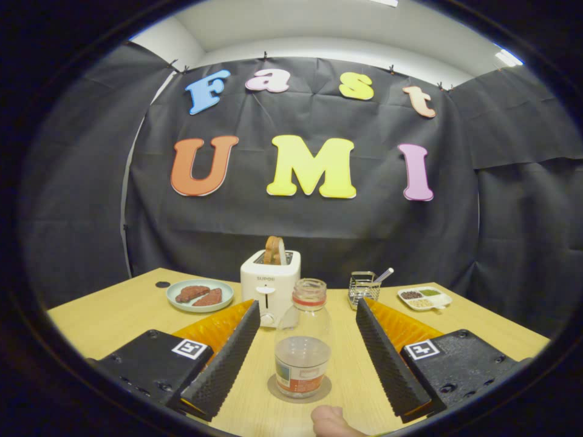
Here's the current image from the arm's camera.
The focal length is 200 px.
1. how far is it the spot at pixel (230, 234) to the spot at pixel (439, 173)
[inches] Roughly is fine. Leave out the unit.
38
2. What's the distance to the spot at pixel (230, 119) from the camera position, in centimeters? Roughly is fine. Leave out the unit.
79
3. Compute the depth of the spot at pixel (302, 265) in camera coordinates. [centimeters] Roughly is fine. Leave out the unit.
72
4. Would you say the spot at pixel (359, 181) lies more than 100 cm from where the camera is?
Nope
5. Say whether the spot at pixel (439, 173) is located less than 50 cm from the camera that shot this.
Nope
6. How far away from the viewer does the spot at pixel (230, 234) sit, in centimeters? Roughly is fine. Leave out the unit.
74
